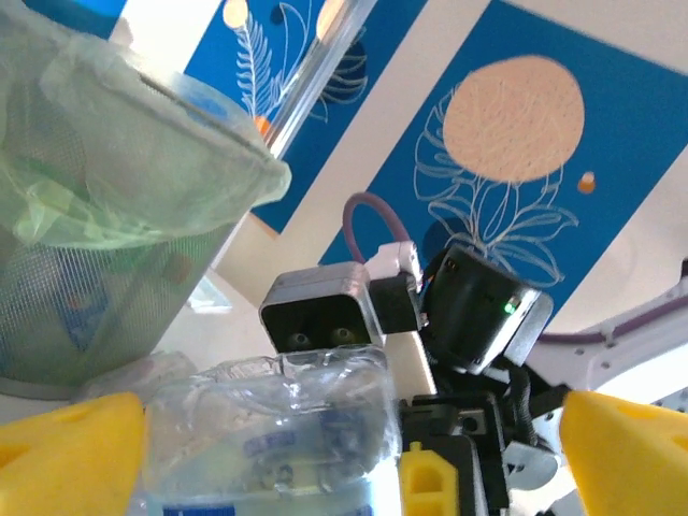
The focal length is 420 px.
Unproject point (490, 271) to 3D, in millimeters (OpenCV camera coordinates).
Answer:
(77, 7, 221)

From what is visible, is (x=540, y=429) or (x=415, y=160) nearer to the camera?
(x=540, y=429)

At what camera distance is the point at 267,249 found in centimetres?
92.5

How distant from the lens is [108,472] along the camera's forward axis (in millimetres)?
82

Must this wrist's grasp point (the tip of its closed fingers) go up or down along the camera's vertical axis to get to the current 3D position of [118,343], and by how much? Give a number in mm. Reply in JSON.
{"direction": "down", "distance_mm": 46}

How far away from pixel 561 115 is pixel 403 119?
0.279 m

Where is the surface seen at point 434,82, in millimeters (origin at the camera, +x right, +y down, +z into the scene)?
(173, -335, 806)

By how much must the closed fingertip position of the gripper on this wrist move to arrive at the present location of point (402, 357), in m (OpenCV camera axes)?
(0.024, 0.009, 0.091)

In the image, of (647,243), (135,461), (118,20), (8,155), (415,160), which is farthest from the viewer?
(415,160)

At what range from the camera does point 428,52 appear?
814 millimetres

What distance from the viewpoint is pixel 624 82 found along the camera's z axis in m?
0.687

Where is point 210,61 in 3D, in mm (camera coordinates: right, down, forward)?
(-222, -323, 694)

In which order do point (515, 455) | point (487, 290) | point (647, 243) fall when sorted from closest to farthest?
point (487, 290) < point (515, 455) < point (647, 243)

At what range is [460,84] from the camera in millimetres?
788

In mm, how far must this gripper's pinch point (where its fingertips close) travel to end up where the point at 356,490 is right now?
15

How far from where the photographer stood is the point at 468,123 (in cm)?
77.9

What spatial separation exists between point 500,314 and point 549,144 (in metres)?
0.617

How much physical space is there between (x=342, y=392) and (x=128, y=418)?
4.5cm

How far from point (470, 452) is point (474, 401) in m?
0.036

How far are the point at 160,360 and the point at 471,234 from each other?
1.820ft

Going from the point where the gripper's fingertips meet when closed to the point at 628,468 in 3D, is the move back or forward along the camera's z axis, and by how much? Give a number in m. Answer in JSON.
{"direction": "back", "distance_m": 0.021}

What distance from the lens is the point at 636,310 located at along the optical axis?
319mm

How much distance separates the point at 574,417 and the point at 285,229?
0.847m

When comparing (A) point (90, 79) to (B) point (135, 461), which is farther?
(A) point (90, 79)

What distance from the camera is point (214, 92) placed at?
1.749 feet

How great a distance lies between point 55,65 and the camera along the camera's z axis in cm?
25.3
